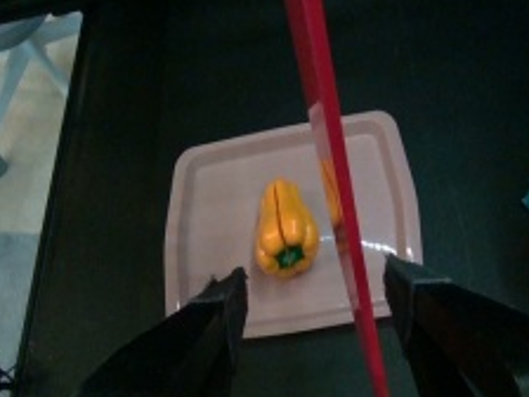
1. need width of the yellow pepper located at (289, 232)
0.048 meters
